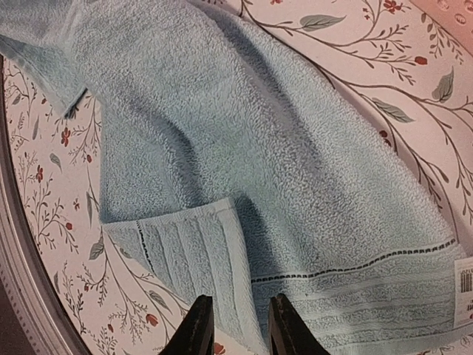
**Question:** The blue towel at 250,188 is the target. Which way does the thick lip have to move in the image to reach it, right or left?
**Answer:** Right

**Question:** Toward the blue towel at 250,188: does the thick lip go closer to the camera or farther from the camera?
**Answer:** Closer

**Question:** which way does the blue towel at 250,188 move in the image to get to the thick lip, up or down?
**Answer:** Down

